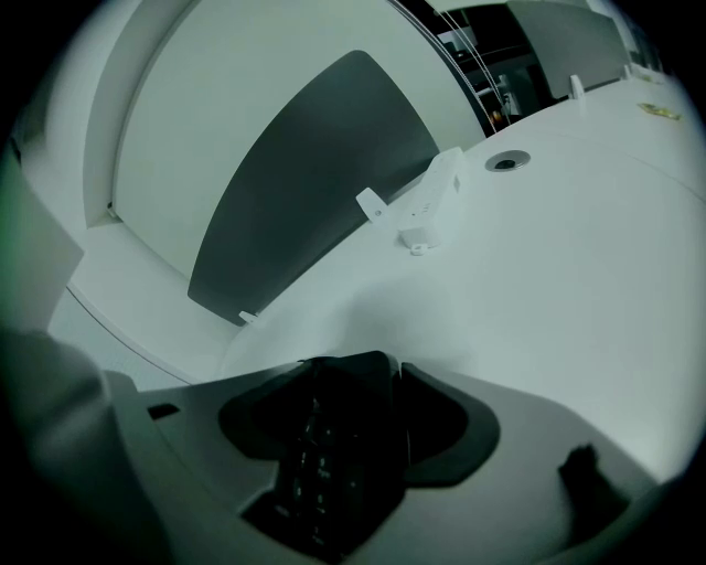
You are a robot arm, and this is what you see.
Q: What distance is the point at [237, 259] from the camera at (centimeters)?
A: roughly 35.1 cm
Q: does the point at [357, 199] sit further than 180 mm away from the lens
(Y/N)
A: Y
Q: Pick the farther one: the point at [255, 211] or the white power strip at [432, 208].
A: the point at [255, 211]
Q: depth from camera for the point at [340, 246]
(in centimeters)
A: roughly 33.8 cm
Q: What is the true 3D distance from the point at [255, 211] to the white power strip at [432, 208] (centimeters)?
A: roughly 30.5 cm
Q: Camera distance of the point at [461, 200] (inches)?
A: roughly 6.8 in
